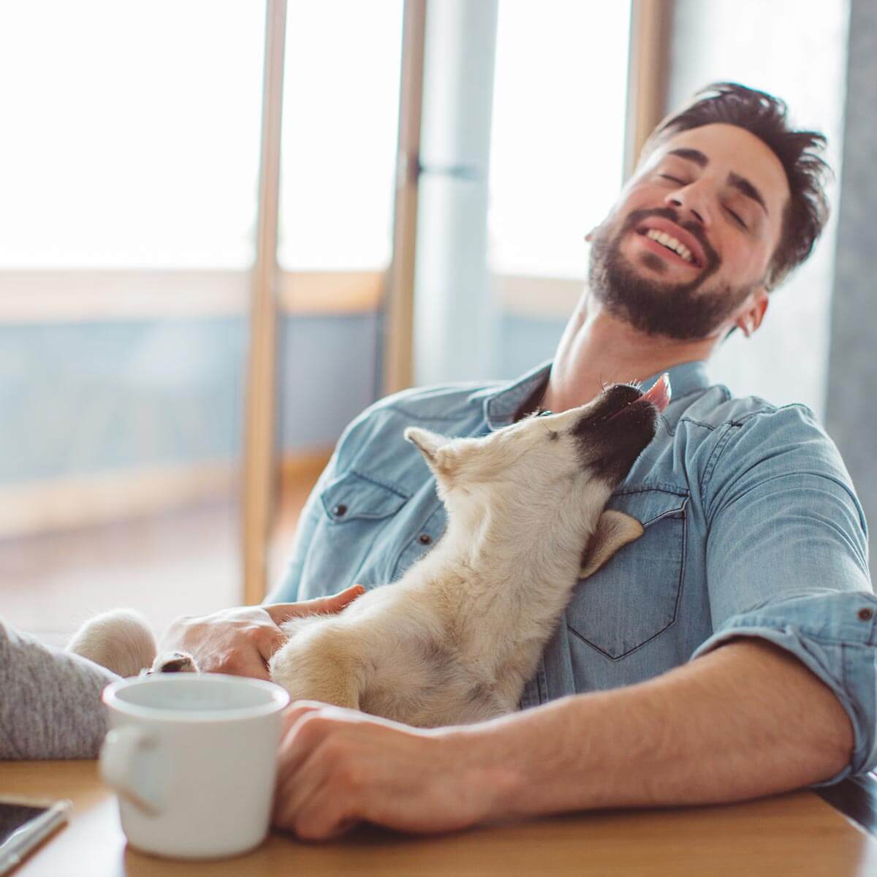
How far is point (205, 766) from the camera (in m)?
0.722
